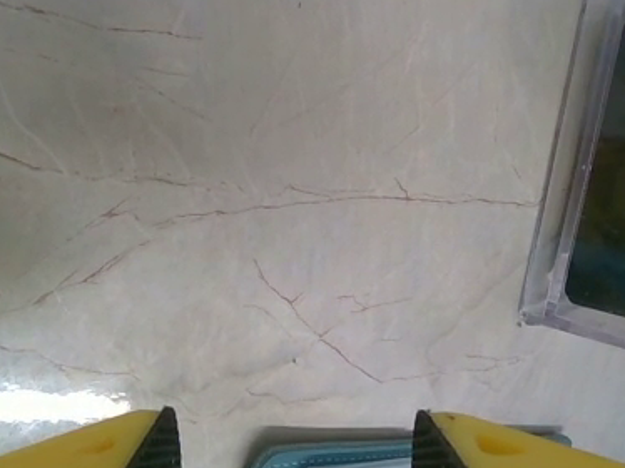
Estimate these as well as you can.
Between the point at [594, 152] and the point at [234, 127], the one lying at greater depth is the point at [594, 152].
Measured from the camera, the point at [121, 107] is 0.109m away.
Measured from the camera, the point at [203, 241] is 0.128m away.
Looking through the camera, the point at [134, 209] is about 0.117m away.
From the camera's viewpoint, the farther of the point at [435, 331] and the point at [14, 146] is the point at [435, 331].
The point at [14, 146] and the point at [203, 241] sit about 0.041m from each other.
